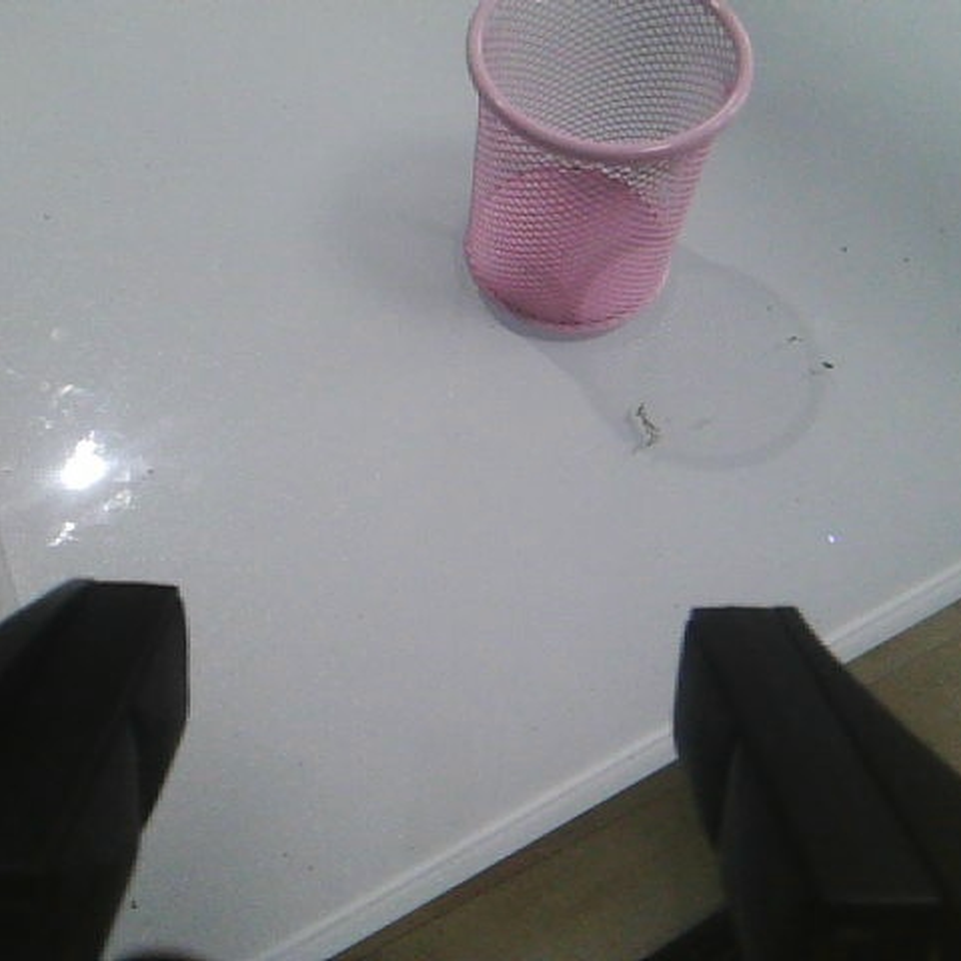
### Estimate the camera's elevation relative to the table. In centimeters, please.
31.2

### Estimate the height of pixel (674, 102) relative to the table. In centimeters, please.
6.8

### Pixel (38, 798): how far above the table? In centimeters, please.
22.8

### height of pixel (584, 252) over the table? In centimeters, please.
4.7

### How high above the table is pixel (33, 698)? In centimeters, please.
22.0

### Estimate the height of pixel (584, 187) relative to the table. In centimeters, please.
8.1

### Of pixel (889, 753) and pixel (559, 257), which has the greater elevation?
pixel (889, 753)

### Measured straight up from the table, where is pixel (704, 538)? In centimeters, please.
0.0

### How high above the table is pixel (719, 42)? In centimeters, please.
9.5

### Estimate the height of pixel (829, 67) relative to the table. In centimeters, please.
0.0

